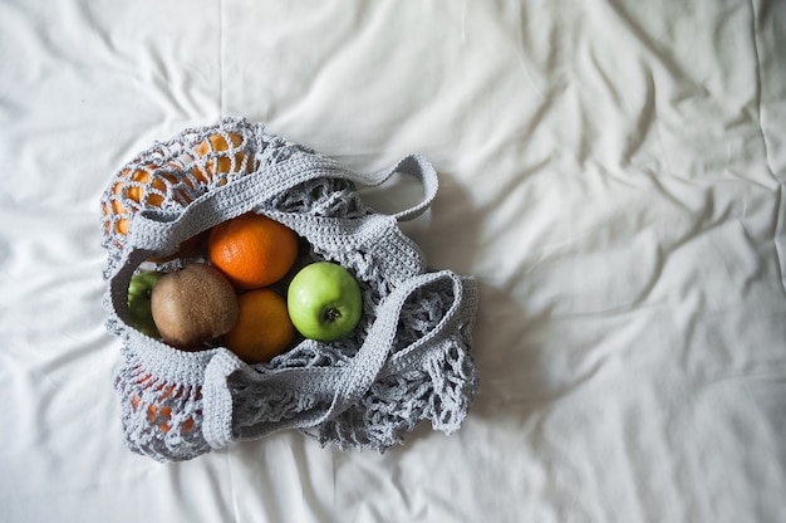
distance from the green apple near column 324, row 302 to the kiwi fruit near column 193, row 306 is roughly 10 cm
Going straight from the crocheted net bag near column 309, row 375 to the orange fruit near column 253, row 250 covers 11 cm.
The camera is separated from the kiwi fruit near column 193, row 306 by 68 cm.
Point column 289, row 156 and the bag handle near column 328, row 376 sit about 18 cm from each other.
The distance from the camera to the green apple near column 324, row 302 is 70 cm.
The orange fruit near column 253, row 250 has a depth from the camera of 71 cm.
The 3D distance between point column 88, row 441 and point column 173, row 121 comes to 28 cm.
